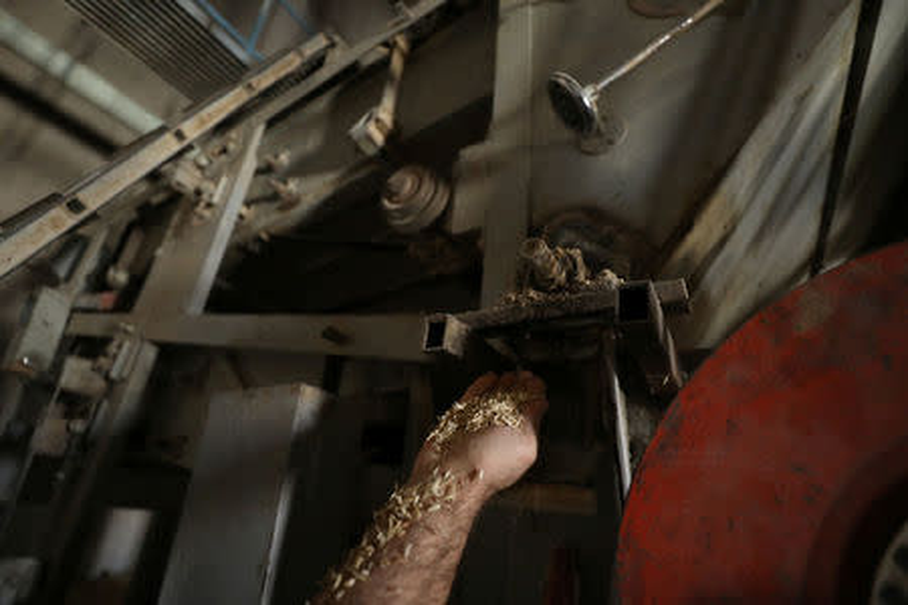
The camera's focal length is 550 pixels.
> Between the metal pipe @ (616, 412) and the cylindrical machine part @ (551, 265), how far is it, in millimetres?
Somewhere around 198 millimetres.
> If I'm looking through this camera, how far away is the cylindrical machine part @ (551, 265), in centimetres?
Somewhere near 70.8 centimetres.
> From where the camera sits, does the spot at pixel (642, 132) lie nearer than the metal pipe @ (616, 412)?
No.
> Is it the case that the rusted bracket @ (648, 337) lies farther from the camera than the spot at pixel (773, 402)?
Yes.
